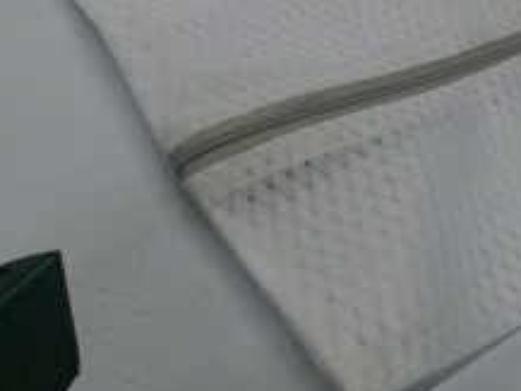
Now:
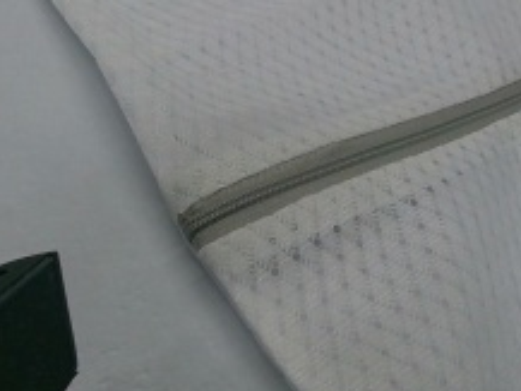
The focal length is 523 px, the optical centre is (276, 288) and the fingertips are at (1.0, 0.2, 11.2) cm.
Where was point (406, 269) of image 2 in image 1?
[370, 196]
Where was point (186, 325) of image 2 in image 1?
[172, 246]
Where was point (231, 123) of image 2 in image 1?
[217, 78]
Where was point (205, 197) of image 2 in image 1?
[191, 137]
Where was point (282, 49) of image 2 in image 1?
[267, 22]
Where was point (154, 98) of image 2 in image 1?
[149, 59]
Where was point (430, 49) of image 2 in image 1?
[404, 19]
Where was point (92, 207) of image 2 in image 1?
[95, 152]
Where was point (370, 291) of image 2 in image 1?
[337, 213]
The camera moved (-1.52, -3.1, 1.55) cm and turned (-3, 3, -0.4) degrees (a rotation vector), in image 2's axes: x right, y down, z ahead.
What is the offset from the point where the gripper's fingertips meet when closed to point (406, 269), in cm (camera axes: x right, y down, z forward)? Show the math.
In image 1: (370, 196)
Lens distortion: small
With the camera's turn undone = (370, 196) rotated by (3, -3, 0.4) degrees = (344, 169)
Disparity in y = 169 − 269 = -100 px
Pixels from centre = 169 − 288 = -119 px
Depth = (focal length × move down − pixels from centre × move ahead) ÷ disparity = (523 × (-3.1) − (-119) × 1.55) ÷ (-100) = (-1621.3 − (-184.45)) ÷ (-100) = -1436.85 ÷ (-100) = 14.4 cm
Right of the camera = (x − centre x) × depth ÷ focal length = (406 − 276) × 14.4 ÷ 523 = 3.6 cm
Down from the camera = (y − centre y) × depth ÷ focal length = (269 − 288) × 14.4 ÷ 523 = -0.5 cm
Offset = (right, down, depth) − fingertips = (3.6, -0.5, 14.4) − (1.0, 0.2, 11.2) = (2.6, -0.7, 3.2) cm
Is that point where the fingertips would close? no
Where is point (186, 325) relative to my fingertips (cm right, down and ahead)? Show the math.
In image 1: (172, 246)
Lens distortion: small
With the camera's turn undone = (172, 246) rotated by (3, -3, 0.4) degrees = (143, 217)
Disparity in y = 217 − 325 = -108 px
Pixels from centre = 217 − 288 = -71 px
Depth = (focal length × move down − pixels from centre × move ahead) ÷ disparity = (523 × (-3.1) − (-71) × 1.55) ÷ (-108) = (-1621.3 − (-110.05)) ÷ (-108) = -1511.25 ÷ (-108) = 14.0 cm
Right of the camera = (x − centre x) × depth ÷ focal length = (186 − 276) × 14.0 ÷ 523 = -2.4 cm
Down from the camera = (y − centre y) × depth ÷ focal length = (325 − 288) × 14.0 ÷ 523 = 1.0 cm
Offset = (right, down, depth) − fingertips = (-2.4, 1.0, 14.0) − (1.0, 0.2, 11.2) = (-3.4, 0.8, 2.8) cm
Is that point where the fingertips would close? no
